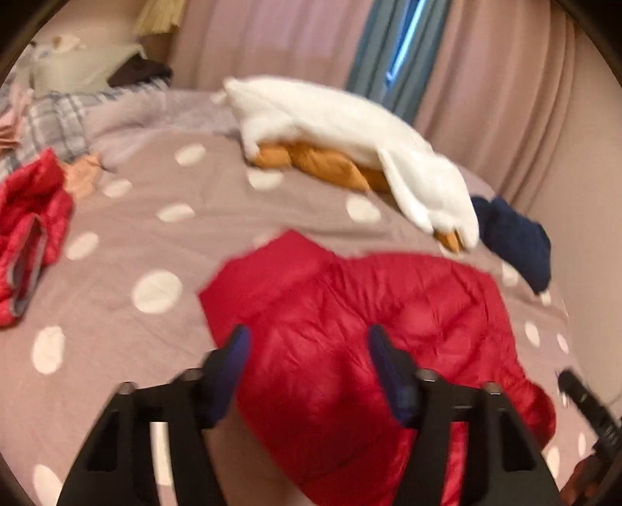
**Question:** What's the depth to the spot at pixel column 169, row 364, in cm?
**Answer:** Roughly 19.4 centimetres.

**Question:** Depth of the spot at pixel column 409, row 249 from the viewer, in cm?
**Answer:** Maybe 39.9 centimetres.

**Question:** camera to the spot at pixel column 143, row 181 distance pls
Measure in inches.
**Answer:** It's about 15.4 inches away.

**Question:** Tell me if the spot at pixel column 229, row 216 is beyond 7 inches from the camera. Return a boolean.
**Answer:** true

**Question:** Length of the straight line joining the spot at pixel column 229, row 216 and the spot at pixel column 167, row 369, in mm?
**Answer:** Approximately 266 millimetres.

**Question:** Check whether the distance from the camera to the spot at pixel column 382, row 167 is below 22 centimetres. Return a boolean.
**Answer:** false

